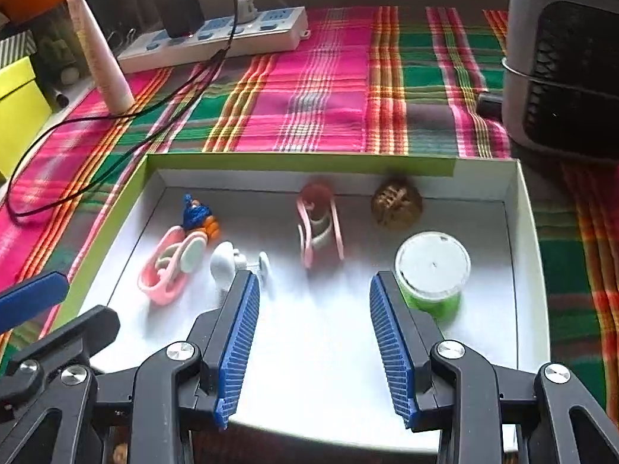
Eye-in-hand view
Q1. Which side edge, left or right, could the white lid reach with the shorter sideways trip?
A. left
B. right
A1. B

Q2. Suppose two grippers wait at opposite side edges of the image. Which one, left or right, has the shorter reach to the white lid?
A. right
B. left
A2. A

